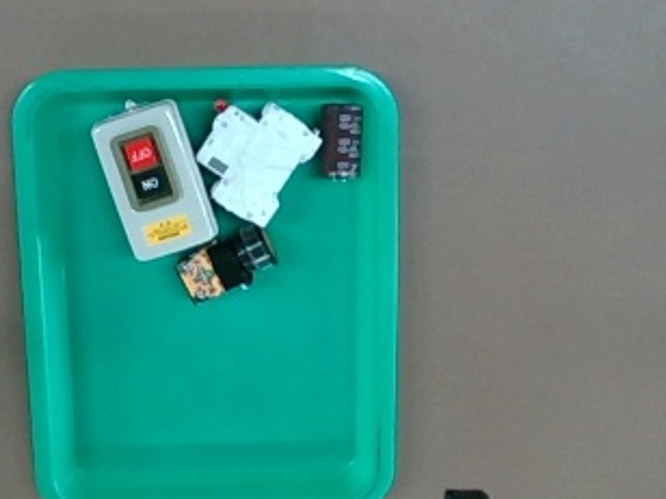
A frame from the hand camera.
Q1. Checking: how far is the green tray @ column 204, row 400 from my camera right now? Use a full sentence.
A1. Seen from the camera, the green tray @ column 204, row 400 lies at a depth of 635 millimetres.

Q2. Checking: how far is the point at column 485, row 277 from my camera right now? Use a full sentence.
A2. The point at column 485, row 277 has a depth from the camera of 641 millimetres.

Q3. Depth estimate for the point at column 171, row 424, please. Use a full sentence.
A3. The photo places the point at column 171, row 424 at a depth of 637 millimetres.

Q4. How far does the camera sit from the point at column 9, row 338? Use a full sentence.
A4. Along the camera's viewing axis, the point at column 9, row 338 is 607 millimetres out.

